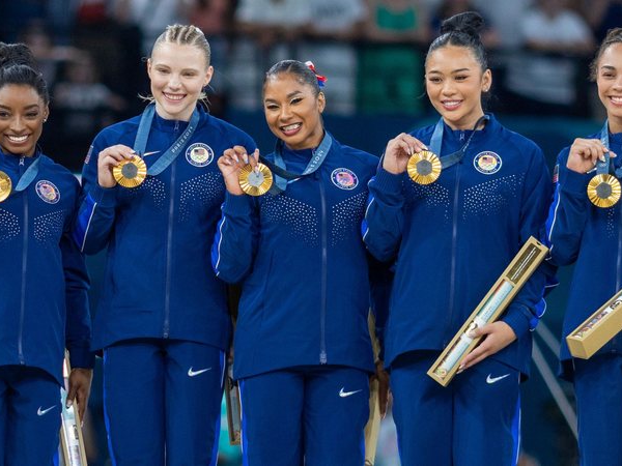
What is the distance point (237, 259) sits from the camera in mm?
10320

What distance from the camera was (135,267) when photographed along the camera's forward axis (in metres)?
10.5

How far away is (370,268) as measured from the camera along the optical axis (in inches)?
427

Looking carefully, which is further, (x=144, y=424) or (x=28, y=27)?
(x=28, y=27)

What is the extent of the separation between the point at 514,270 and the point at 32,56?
2.25 metres

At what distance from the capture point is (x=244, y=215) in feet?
33.8

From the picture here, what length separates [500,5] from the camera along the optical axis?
2079 centimetres

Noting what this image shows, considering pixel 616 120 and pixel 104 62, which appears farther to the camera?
pixel 104 62

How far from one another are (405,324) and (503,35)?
10778mm

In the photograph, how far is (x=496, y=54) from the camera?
19.2 meters

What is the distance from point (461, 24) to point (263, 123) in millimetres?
7181

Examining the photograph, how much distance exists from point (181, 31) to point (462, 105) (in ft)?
3.71

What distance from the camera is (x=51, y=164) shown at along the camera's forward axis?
10966 mm

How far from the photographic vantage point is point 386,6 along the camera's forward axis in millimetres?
19705

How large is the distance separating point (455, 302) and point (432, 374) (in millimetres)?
340

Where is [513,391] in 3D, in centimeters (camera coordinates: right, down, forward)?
(71, 55, 1017)

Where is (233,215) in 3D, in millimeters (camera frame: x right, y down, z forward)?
(-272, -60, 10296)

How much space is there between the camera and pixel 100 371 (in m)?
17.0

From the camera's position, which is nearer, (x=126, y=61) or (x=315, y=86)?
(x=315, y=86)

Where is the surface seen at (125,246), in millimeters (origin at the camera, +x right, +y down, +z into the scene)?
(-672, 51, 10615)

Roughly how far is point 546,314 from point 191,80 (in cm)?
697
